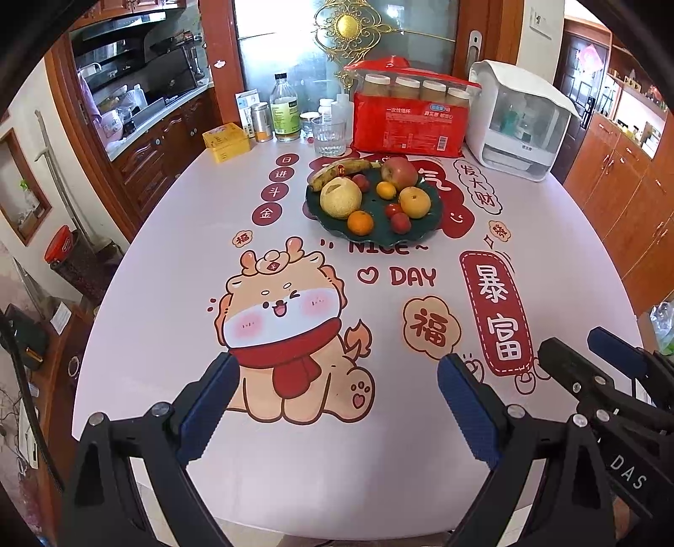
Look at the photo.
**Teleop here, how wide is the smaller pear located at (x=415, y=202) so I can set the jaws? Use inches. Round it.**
2 in.

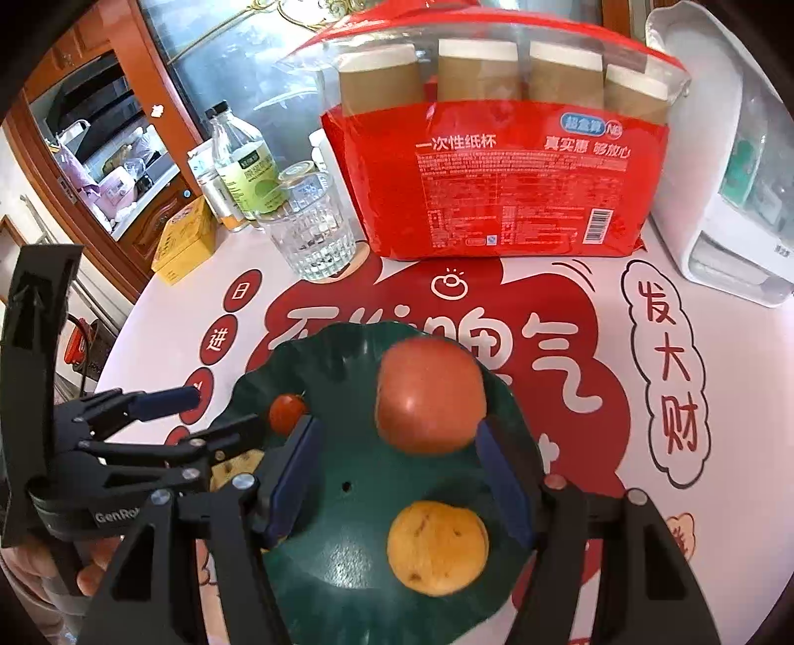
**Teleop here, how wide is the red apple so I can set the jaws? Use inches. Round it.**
2 in.

